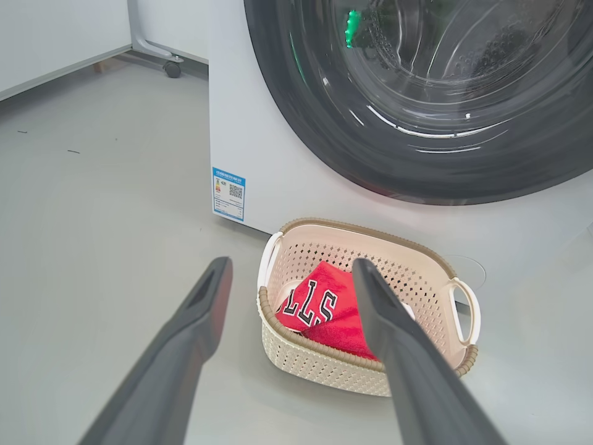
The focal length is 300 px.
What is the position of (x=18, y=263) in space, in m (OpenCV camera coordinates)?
(-0.383, 0.056, 0.402)

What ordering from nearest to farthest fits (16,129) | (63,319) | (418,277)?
(63,319) → (418,277) → (16,129)

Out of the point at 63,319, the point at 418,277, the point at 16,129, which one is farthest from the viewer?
the point at 16,129

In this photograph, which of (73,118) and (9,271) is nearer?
(9,271)

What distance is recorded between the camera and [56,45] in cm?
78.3

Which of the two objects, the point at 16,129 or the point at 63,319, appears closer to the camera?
the point at 63,319

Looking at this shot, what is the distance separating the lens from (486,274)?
1.530 ft

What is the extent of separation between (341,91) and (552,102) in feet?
0.78

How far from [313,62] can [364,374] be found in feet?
1.22

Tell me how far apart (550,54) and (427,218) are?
23.1 centimetres

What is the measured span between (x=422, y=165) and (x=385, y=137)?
6.0 cm

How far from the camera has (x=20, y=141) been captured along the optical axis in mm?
587

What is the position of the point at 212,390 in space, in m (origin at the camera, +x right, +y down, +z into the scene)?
(-0.102, 0.207, 0.359)

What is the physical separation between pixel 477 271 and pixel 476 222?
0.09 metres

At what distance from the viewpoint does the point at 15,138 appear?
59.1 centimetres

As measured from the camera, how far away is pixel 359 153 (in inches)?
16.01

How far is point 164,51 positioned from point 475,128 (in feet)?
3.40

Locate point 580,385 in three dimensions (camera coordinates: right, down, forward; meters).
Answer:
(0.520, 0.297, 0.505)

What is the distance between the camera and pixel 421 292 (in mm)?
446

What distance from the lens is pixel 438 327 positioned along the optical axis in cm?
39.5

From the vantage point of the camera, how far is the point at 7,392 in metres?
0.30

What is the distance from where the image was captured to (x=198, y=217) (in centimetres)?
55.8
